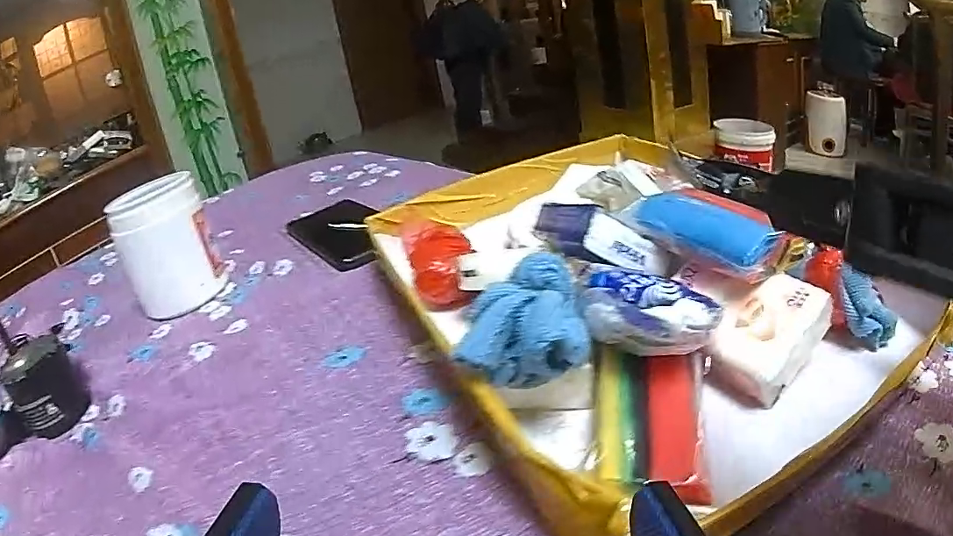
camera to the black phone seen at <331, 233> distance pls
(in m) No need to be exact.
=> The camera is 0.48 m from the black phone seen at <331, 233>.
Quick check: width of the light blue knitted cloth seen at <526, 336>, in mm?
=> Just about 52 mm.
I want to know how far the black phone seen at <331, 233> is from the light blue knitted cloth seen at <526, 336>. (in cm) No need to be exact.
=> Somewhere around 33 cm.
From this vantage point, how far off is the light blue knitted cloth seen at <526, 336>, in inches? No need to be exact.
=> I'd say 8 in.
